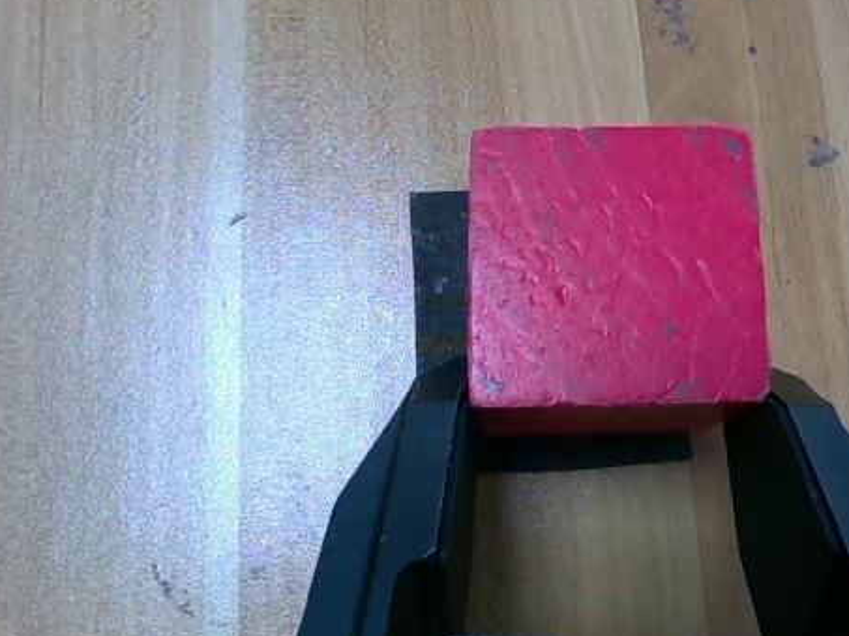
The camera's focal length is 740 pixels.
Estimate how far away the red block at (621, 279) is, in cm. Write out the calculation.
Real size ≈ 3.9 cm
Opposite edges: (472, 281), (764, 278)
Size in the image = √((764 - 472)² + (281 - 278)²) = 292 px
Distance = focal length × real size / size in the image = 740 × 3.9 / 292 = 9.9 cm
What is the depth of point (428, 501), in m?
0.08
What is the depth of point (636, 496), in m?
0.13
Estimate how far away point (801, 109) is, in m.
0.15
